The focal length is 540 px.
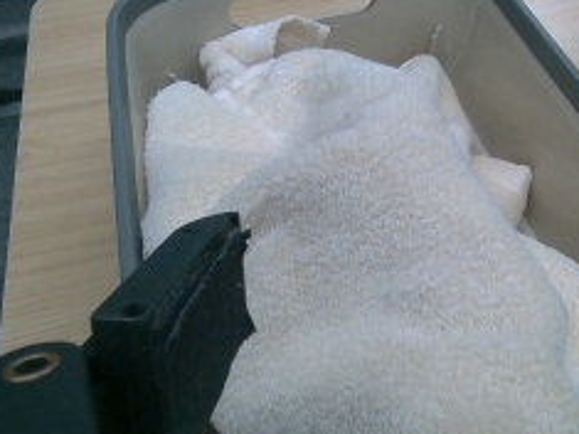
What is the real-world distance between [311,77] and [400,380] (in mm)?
158

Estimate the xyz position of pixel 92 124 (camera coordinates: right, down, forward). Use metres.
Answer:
(-0.119, -0.057, 0.349)

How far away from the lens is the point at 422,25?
1.032ft

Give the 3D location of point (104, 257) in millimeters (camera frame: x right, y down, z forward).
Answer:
(-94, 21, 293)

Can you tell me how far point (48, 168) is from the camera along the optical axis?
13.02 inches

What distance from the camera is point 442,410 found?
0.125m

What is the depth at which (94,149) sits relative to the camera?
337 millimetres

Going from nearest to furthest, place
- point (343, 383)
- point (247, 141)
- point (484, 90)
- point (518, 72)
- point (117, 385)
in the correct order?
point (117, 385) → point (343, 383) → point (247, 141) → point (518, 72) → point (484, 90)

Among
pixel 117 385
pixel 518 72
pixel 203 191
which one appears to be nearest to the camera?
pixel 117 385

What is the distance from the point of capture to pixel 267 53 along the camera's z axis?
290mm

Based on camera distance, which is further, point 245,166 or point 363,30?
point 363,30

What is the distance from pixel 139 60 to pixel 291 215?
145 millimetres

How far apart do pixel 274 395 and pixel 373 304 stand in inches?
1.53

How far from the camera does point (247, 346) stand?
0.555 ft

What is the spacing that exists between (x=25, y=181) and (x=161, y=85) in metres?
0.099

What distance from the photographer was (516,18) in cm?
24.9

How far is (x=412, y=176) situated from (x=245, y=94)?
0.405 ft

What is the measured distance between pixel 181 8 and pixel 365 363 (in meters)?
0.219

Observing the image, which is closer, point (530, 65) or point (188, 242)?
point (188, 242)

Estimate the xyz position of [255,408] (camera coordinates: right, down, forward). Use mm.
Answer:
(-9, 54, 154)

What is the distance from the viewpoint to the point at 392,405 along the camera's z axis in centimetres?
13.0

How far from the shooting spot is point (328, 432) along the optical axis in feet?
0.439

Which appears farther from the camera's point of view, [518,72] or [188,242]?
[518,72]
